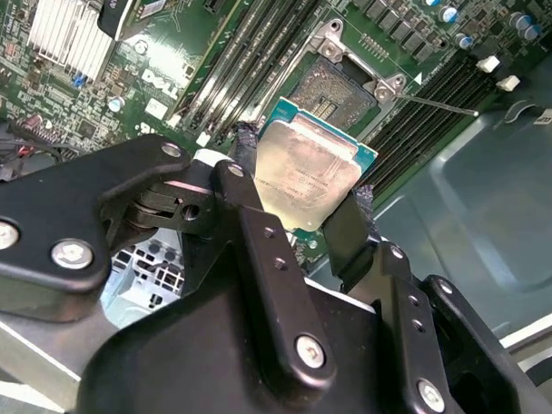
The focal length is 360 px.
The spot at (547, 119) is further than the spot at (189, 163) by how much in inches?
4.0 inches

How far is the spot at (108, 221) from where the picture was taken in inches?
3.3 inches

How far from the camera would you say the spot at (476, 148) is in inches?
9.7 inches

